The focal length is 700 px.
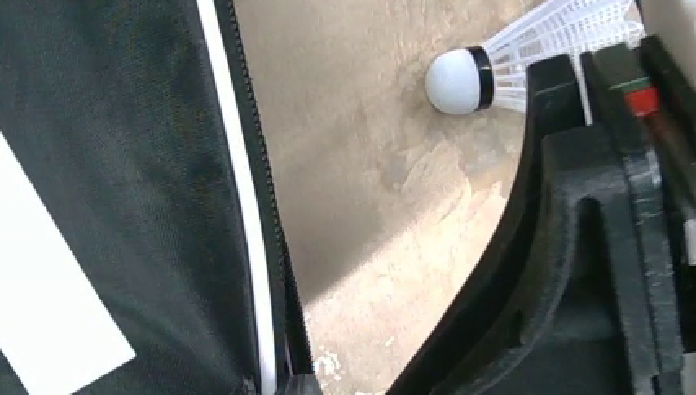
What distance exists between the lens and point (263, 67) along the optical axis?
0.28 m

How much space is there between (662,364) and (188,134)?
0.434 ft

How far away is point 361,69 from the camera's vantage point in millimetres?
295

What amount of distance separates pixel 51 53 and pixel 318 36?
0.12 metres

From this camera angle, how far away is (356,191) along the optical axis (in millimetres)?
296

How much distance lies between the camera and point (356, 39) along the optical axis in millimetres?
293

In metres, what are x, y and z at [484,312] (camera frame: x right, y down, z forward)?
(0.036, 0.031, 0.186)

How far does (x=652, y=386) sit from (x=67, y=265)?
0.15m

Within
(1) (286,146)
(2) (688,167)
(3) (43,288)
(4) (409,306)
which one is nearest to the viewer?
(2) (688,167)

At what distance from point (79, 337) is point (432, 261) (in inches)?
6.49

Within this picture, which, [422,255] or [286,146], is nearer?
[286,146]

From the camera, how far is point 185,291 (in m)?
0.20

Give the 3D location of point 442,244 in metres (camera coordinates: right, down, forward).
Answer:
(0.042, 0.021, 0.314)

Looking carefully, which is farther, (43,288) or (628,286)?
(43,288)

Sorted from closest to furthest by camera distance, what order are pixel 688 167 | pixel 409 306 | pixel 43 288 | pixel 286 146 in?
pixel 688 167, pixel 43 288, pixel 286 146, pixel 409 306

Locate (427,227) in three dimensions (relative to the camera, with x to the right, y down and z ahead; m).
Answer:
(0.035, 0.014, 0.311)

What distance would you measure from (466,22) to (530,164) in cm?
15.8

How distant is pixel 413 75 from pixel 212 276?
14.8 cm

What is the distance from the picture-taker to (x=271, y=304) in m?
0.14

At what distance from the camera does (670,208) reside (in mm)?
123

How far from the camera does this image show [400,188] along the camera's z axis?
0.998ft

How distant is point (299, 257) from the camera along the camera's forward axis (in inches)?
11.26

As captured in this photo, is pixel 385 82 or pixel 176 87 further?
pixel 385 82
